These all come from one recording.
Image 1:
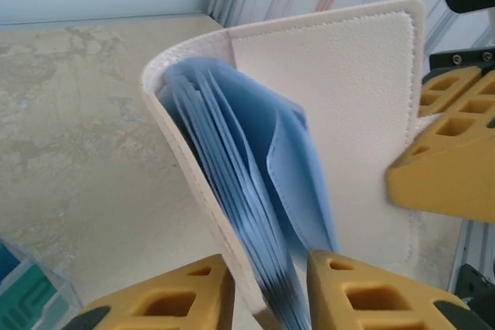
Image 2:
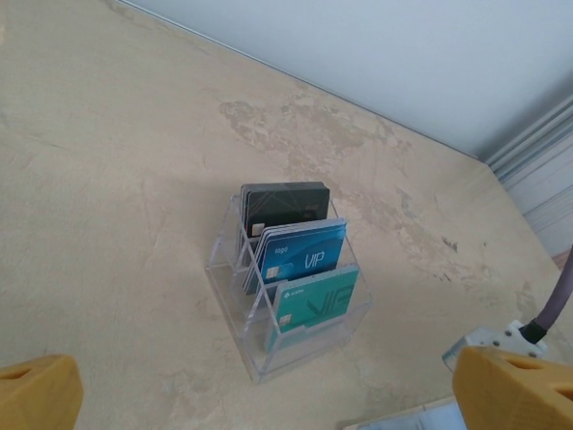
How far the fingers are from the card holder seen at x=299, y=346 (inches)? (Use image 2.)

About 8 in from the card holder seen at x=299, y=346.

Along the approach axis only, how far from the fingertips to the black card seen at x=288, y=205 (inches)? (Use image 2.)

Estimated 8 in.

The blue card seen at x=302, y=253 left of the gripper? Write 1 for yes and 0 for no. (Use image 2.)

0

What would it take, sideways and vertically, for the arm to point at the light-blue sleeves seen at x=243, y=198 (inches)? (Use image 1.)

Adjust 0 in to the left and 1 in up.

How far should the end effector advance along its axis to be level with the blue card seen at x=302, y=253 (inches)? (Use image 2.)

About 7 in.

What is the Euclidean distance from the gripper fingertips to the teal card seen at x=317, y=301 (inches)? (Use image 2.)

I'd put it at 8 in.

